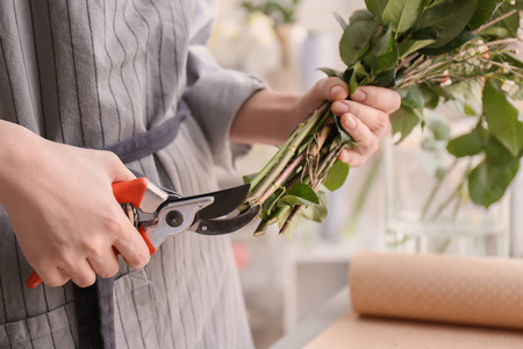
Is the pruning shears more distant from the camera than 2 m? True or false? False
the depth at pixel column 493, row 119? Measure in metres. Pixel column 493, row 119 sits about 0.965 m away.
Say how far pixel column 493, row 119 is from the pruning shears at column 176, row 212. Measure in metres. They're about 0.389 m apart.
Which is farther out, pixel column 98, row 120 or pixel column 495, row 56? It's pixel column 495, row 56.
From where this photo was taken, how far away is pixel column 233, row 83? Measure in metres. Looks like 1.018 m.
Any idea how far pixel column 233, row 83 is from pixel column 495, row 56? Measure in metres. Around 0.290 m, point to point.
